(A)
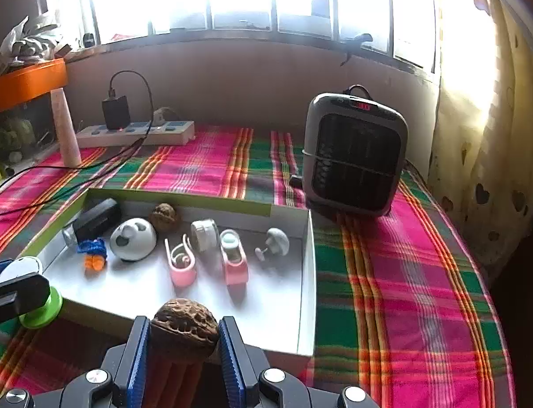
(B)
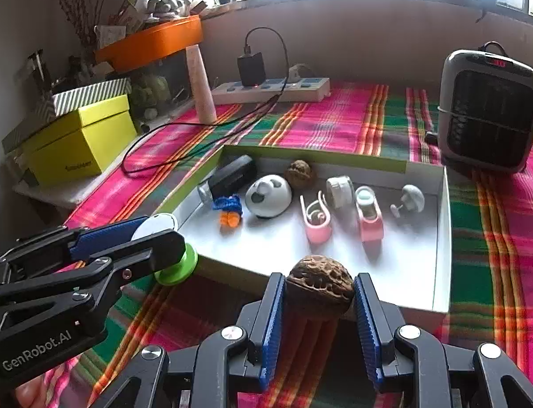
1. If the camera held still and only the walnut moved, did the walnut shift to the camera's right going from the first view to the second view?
Yes.
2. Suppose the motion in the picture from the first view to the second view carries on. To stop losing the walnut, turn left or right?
Right.
